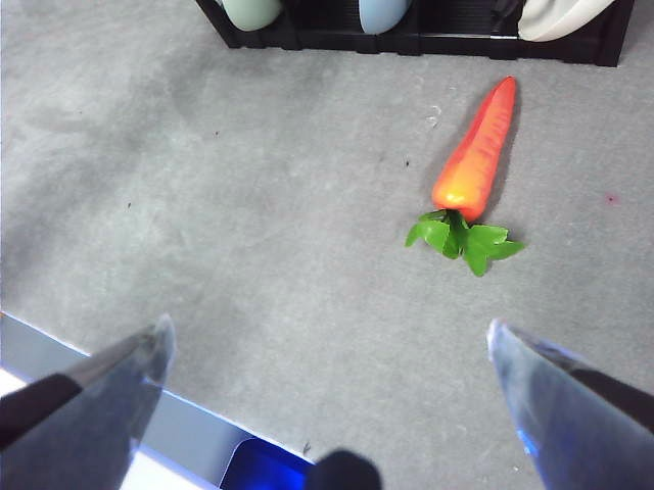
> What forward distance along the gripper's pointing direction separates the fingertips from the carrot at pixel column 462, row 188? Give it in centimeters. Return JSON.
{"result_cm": 22}
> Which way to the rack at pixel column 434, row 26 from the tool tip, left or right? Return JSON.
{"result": "right"}
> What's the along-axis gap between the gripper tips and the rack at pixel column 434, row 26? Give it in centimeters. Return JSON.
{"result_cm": 36}
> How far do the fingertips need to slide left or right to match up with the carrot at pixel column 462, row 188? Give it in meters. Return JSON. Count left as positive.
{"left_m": -0.09}
